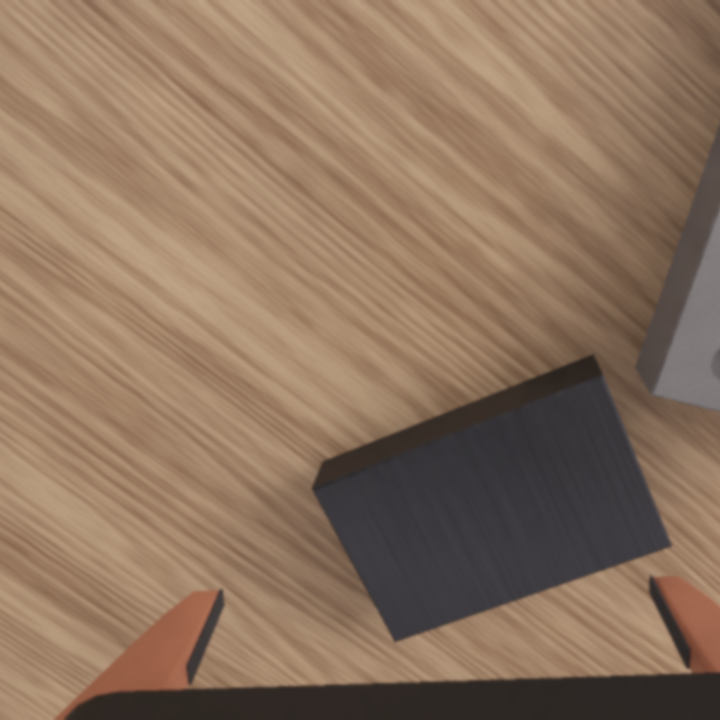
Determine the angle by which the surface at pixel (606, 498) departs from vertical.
Approximately 90 degrees.

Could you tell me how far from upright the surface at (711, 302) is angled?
Approximately 90 degrees.

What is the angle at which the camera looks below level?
Approximately 70 degrees.

